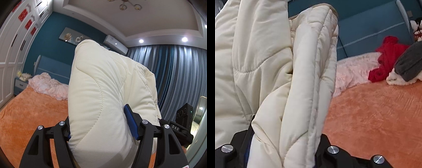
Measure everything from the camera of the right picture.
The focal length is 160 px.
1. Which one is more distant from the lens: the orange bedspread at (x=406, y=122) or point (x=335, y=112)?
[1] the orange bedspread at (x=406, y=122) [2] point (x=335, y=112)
[2]
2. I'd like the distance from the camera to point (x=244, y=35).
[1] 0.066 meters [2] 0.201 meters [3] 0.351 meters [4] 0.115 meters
[4]
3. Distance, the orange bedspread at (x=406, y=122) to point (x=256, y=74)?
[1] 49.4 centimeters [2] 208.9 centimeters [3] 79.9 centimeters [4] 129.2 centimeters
[3]
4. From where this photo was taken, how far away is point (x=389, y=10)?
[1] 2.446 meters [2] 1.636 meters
[2]
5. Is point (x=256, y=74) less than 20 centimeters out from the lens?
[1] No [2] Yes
[2]
